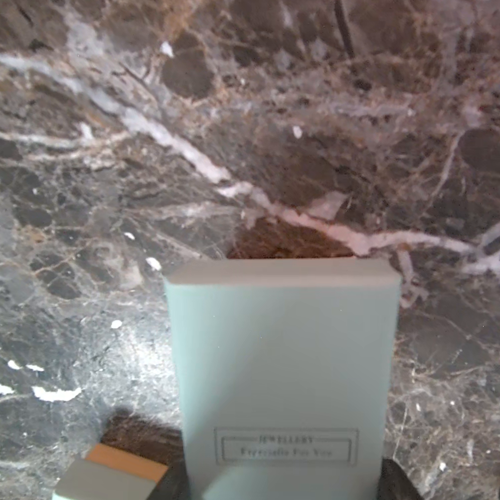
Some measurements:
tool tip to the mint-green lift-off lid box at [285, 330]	5 cm
